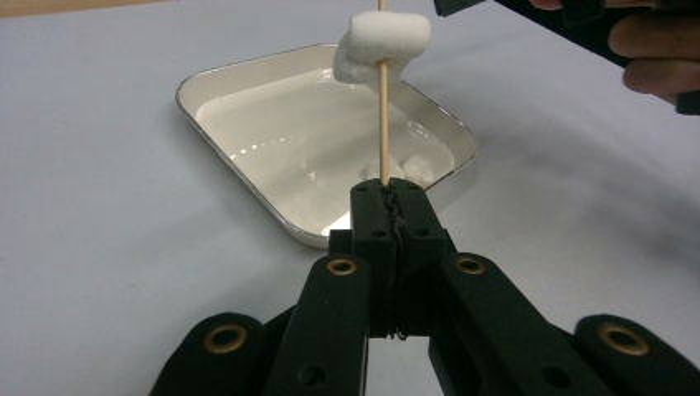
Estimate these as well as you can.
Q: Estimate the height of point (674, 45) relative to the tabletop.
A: approximately 10.6 cm
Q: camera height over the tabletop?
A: approximately 15.2 cm
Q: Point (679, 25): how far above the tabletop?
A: approximately 11.2 cm
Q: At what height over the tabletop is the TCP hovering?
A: approximately 6.7 cm
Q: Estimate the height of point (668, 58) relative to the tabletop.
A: approximately 10.0 cm
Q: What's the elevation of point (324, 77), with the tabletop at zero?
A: approximately 0.0 cm
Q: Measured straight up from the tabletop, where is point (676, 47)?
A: approximately 10.5 cm
